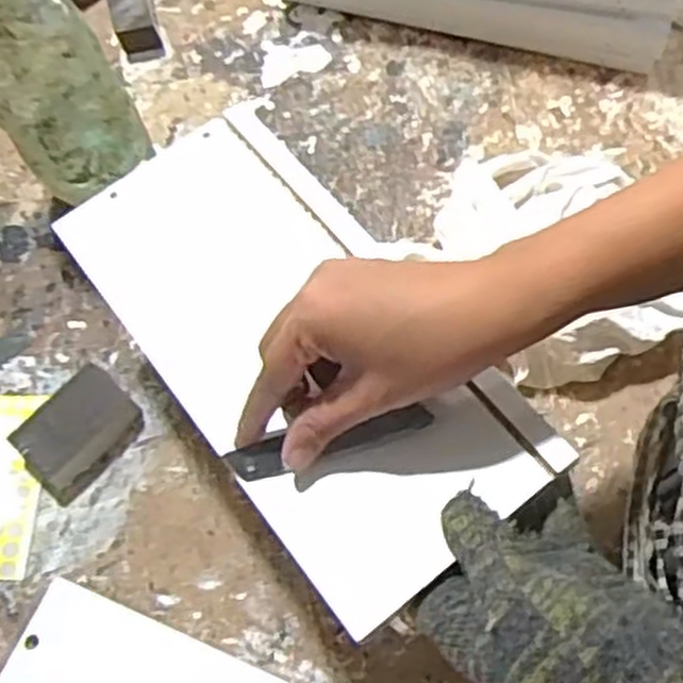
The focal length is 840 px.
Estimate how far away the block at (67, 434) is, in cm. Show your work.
Opposite edges: (32, 476), (124, 390)
Real size ≈ 7.8 cm
Size in the image = √((124 - 32)² + (476 - 390)²) = 126 px
Distance = focal length × real size / size in the image = 840 × 7.8 / 126 = 52.0 cm
